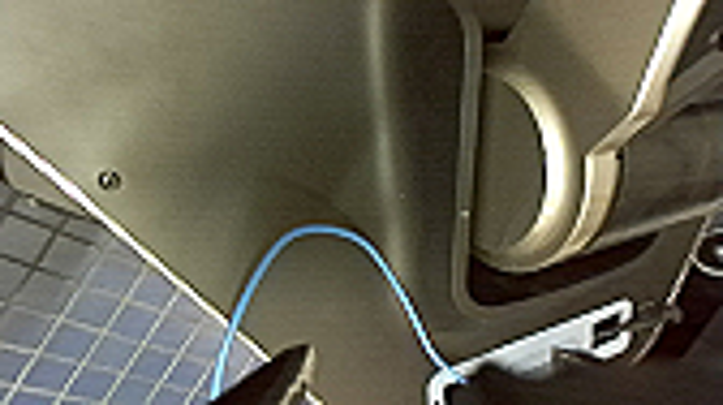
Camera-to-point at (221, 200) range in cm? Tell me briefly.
19.8 cm from the camera.
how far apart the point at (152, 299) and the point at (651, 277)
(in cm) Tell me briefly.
Around 57.5 cm.
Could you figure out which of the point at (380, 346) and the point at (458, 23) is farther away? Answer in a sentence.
The point at (380, 346) is farther.
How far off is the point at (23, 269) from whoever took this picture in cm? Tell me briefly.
Close to 44.5 cm.
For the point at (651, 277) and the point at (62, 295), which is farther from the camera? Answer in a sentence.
I think the point at (62, 295).
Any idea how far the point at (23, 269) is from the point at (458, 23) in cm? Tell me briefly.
Looks like 53.0 cm.
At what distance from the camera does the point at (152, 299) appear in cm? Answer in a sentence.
The depth is 51.7 cm.
